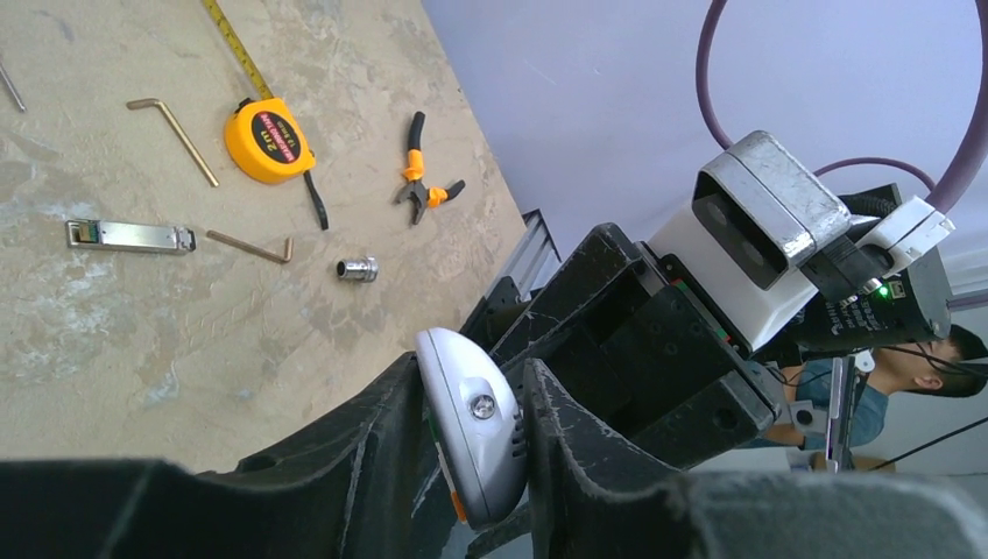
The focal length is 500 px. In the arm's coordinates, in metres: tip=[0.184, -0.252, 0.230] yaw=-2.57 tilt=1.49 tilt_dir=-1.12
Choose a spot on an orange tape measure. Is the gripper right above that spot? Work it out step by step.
Orange tape measure: at (268, 139)
Spot straight below the gripper: (120, 461)
Offset right in the picture ≈ 0.000 m
Offset up in the picture ≈ 0.219 m
Picture right, in the arm's axes = (cos(yaw), sin(yaw)) = (cos(-2.57), sin(-2.57)) = (-0.841, -0.541)
Picture up, in the arm's axes = (-sin(yaw), cos(yaw)) = (0.541, -0.841)
Move = offset right · picture right + offset up · picture up = 0.000 · (-0.841, -0.541) + 0.219 · (0.541, -0.841) = (0.118, -0.184) m
New position = tip + move = (0.184, -0.252) + (0.118, -0.184) = (0.302, -0.436) m
Length of the move = √(0.118² + (-0.184)²) = 0.219 m
Lined up (within 0.02 m)? 0.219 ≥ 0.02, so no
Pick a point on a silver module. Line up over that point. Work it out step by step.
Silver module: at (128, 236)
Spot straight below the gripper: (120, 461)
Offset right in the picture ≈ -0.044 m
Offset up in the picture ≈ 0.106 m
Picture right, in the arm's axes = (cos(yaw), sin(yaw)) = (cos(-2.57), sin(-2.57)) = (-0.841, -0.541)
Picture up, in the arm's axes = (-sin(yaw), cos(yaw)) = (0.541, -0.841)
Move = offset right · picture right + offset up · picture up = -0.044 · (-0.841, -0.541) + 0.106 · (0.541, -0.841) = (0.094, -0.065) m
New position = tip + move = (0.184, -0.252) + (0.094, -0.065) = (0.278, -0.317) m
Length of the move = √(0.094² + (-0.065)²) = 0.114 m
Lined up before the move (within 0.02 m)? 0.114 ≥ 0.02, so no
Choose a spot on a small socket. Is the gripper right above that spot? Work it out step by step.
Small socket: at (357, 268)
Spot straight below the gripper: (120, 461)
Offset right in the picture ≈ 0.103 m
Offset up in the picture ≈ 0.170 m
Picture right, in the arm's axes = (cos(yaw), sin(yaw)) = (cos(-2.57), sin(-2.57)) = (-0.841, -0.541)
Picture up, in the arm's axes = (-sin(yaw), cos(yaw)) = (0.541, -0.841)
Move = offset right · picture right + offset up · picture up = 0.103 · (-0.841, -0.541) + 0.170 · (0.541, -0.841) = (0.005, -0.199) m
New position = tip + move = (0.184, -0.252) + (0.005, -0.199) = (0.189, -0.451) m
Length of the move = √(0.005² + (-0.199)²) = 0.199 m
Lined up (within 0.02 m)? 0.199 ≥ 0.02, so no
